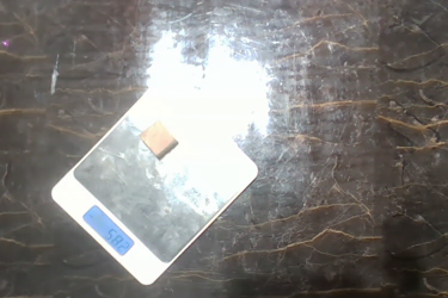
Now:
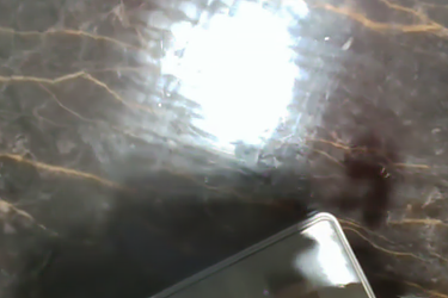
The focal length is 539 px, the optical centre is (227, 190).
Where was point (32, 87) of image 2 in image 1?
out of view
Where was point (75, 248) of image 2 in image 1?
[21, 157]
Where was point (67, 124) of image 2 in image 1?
out of view
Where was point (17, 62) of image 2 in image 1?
out of view
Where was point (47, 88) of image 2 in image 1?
out of view
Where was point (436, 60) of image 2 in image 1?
out of view
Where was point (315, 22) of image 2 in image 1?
out of view
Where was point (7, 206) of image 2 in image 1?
out of view
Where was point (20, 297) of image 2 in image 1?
out of view
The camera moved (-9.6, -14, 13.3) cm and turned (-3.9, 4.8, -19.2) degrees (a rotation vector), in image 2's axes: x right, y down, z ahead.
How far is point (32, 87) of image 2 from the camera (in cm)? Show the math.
Match in image 1: out of view, so can't triangulate
Depth ≈ 26.2 cm
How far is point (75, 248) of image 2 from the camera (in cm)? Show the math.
Match in image 1: (21, 157)
Lens distortion: small
Without the rotation = (21, 157) rotated by (3.9, -4.8, 19.2) degrees = (-4, 42)
Shift in y = 42 - 248 = -206 px
Pixels from centre = 42 - 190 = -148 px
Depth = (focal length · move down - pixels from centre · move ahead) / shift = (539 · (-14) - (-148) · 13.3) / (-206) = (-7546 - (-1968.4)) / (-206) = -5577.6 / (-206) = 27.1 cm
